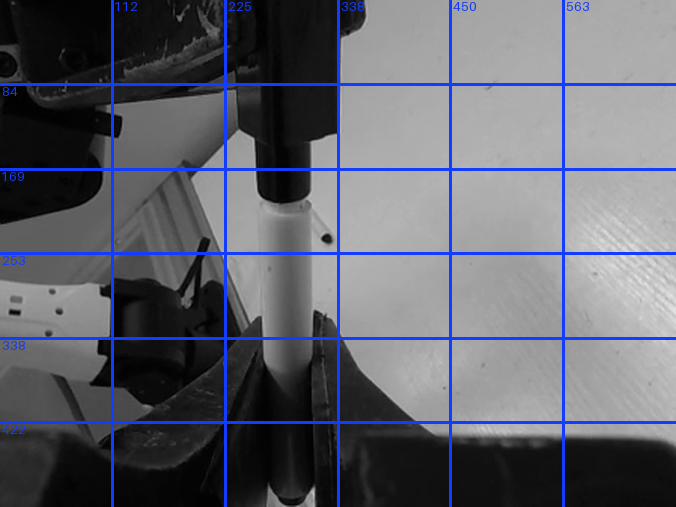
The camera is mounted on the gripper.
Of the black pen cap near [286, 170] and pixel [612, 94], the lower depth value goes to the black pen cap near [286, 170].
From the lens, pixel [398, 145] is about 55 centimetres away.
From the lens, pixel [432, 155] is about 52 centimetres away.
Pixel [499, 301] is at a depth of 44 centimetres.
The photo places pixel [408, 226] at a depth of 51 centimetres.
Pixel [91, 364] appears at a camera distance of 43 centimetres.
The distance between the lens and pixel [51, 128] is 23 centimetres.
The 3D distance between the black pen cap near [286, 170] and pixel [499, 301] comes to 37 centimetres.
